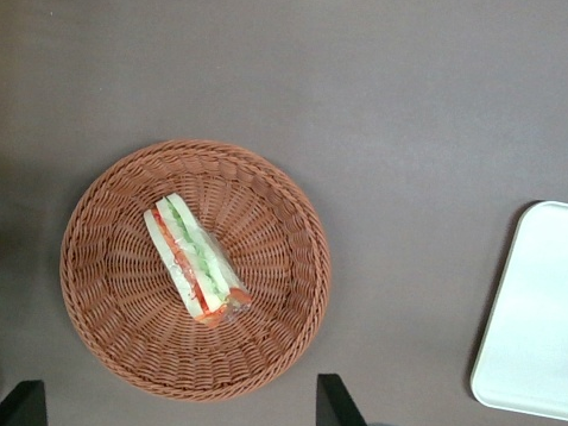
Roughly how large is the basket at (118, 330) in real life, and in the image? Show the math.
Actual span ≈ 29.3 cm
Edge pixels: (60, 270), (329, 270)
Span in pixels = 329 − 60 = 269 px
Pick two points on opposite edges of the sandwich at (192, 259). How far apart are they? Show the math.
Actual span ≈ 5.5 cm
Edge pixels: (171, 274), (217, 244)
Span in pixels = √((217 − 171)² + (274 − 244)²) = 55 px
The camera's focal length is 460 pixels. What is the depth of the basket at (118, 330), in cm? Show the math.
Distance = focal length × actual span / span in pixels = 460 × 29.3 / 269 = 50.1 cm
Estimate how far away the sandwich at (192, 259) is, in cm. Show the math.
Distance = focal length × actual span / span in pixels = 460 × 5.5 / 55 = 46.0 cm
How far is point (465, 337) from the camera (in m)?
0.57
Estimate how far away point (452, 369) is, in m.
0.58
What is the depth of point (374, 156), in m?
0.53
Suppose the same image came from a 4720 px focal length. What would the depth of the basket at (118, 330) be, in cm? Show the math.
Distance = focal length × actual span / span in pixels = 4720 × 29.3 / 269 = 514.1 cm
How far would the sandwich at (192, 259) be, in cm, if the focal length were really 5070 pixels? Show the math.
Distance = focal length × actual span / span in pixels = 5070 × 5.5 / 55 = 507.0 cm
